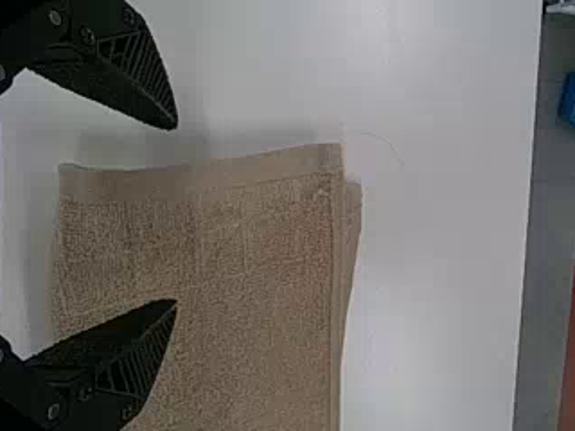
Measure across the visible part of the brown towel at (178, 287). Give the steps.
Actual size ≈ 17.0 cm
Endpoints: (54, 287), (349, 287)
Size in pixels = 349 - 54 = 295 px
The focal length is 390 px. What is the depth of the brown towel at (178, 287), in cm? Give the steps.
Distance from the camera = focal length × actual size / size in pixels = 390 × 17.0 / 295 = 22.5 cm
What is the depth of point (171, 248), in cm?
20.9
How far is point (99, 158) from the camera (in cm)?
19.3
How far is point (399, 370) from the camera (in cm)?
31.1
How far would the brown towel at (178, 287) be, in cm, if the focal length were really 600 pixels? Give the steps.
Distance from the camera = focal length × actual size / size in pixels = 600 × 17.0 / 295 = 34.6 cm
